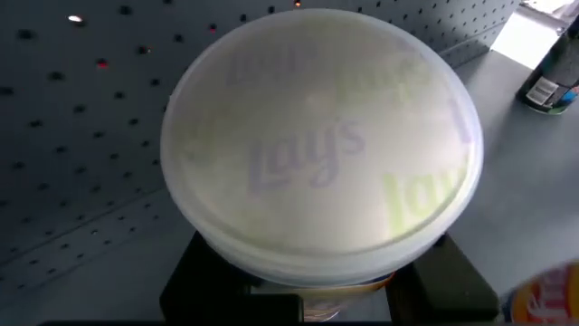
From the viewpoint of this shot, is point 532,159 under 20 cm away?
Nope.
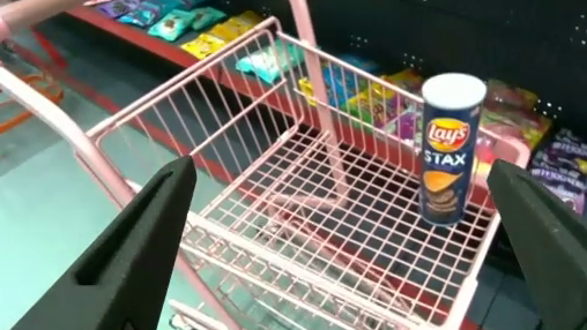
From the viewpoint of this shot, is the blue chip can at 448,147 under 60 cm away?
Yep.
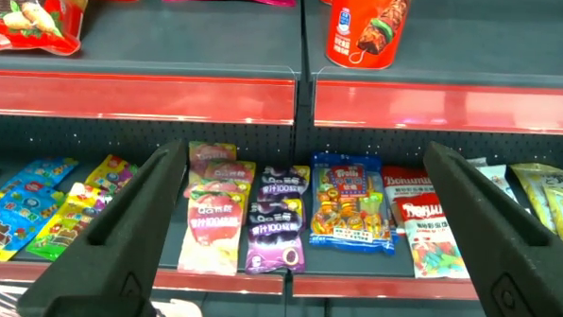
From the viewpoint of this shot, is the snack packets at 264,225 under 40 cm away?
Nope.
